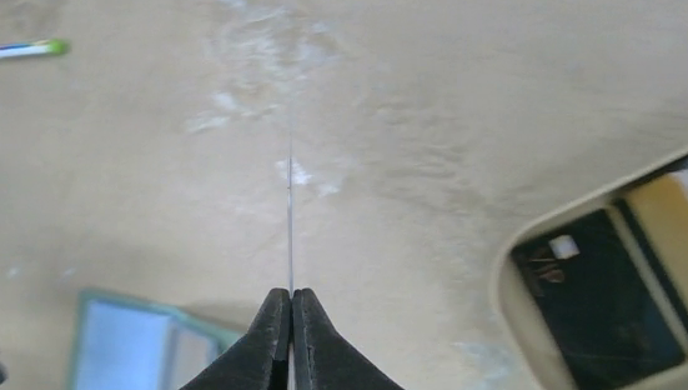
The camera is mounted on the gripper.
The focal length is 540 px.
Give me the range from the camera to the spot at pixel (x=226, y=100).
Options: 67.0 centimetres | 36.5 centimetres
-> 36.5 centimetres
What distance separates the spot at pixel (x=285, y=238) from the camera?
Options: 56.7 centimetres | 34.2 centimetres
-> 34.2 centimetres
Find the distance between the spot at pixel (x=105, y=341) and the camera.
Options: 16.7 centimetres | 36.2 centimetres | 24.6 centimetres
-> 36.2 centimetres
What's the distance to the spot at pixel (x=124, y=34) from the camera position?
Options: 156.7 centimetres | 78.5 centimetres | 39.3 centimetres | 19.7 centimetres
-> 39.3 centimetres
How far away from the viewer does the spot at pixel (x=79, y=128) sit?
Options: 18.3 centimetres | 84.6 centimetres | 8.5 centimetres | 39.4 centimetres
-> 39.4 centimetres
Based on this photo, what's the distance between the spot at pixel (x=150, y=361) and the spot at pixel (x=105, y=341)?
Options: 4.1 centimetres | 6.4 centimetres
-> 4.1 centimetres
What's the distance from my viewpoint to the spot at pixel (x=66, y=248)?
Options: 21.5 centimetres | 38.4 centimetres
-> 38.4 centimetres
